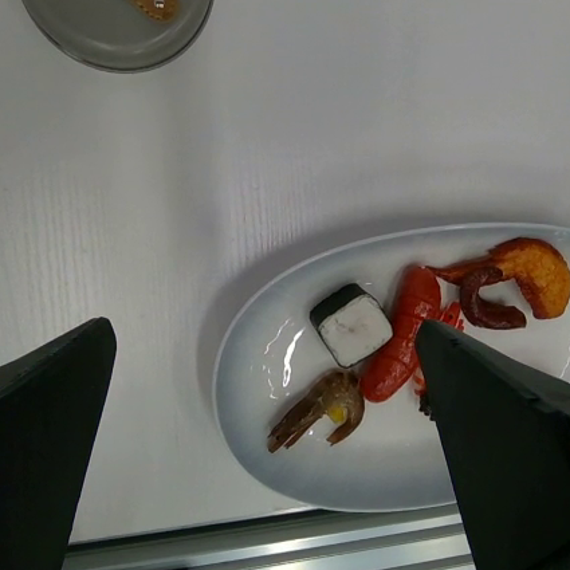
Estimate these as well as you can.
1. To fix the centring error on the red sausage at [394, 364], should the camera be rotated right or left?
right
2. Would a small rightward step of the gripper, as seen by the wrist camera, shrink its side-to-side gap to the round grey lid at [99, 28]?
no
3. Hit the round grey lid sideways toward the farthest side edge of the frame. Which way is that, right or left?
right
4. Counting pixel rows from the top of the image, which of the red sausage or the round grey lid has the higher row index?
the red sausage
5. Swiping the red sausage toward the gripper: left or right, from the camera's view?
left
